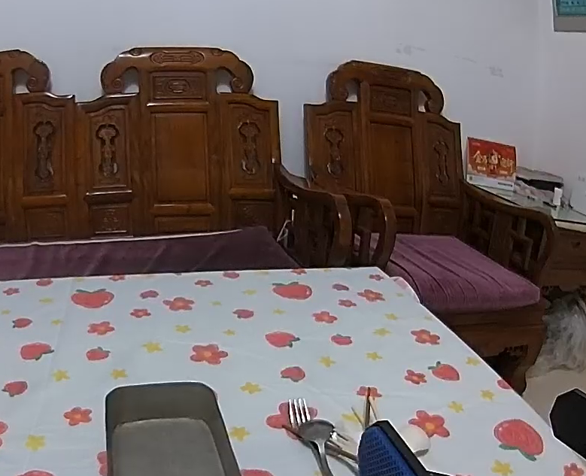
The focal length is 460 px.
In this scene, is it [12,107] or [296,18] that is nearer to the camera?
[12,107]

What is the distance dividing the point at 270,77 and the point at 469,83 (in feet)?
2.95

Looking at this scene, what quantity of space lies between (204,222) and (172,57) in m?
0.59

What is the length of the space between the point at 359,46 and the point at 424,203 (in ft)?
2.15

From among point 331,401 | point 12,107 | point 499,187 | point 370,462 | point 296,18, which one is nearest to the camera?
point 370,462

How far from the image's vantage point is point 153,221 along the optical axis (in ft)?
4.93

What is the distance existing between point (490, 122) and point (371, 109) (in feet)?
2.04

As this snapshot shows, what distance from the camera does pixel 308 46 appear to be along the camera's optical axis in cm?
164.5

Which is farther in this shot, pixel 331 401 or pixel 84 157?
pixel 84 157

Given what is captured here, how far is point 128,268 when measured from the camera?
1.22 metres

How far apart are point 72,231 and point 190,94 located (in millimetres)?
626

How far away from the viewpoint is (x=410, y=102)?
5.838 ft

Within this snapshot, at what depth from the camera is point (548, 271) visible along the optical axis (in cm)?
148.7

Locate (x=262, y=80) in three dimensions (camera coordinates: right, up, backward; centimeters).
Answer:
(-8.7, 57.4, -162.8)

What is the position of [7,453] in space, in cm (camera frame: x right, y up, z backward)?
(-30.6, -23.7, -39.5)

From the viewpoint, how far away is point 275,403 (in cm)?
56.9

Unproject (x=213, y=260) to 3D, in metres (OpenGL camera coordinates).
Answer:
(-0.230, -0.065, -1.320)

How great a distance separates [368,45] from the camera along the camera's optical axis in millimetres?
1710

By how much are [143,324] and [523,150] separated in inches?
76.62

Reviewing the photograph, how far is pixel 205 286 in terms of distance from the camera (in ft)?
2.91

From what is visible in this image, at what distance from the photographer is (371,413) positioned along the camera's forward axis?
57.0 cm

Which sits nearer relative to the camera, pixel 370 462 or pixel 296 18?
pixel 370 462

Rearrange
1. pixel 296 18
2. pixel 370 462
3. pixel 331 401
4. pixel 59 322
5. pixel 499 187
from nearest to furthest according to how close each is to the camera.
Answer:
pixel 370 462 < pixel 331 401 < pixel 59 322 < pixel 296 18 < pixel 499 187
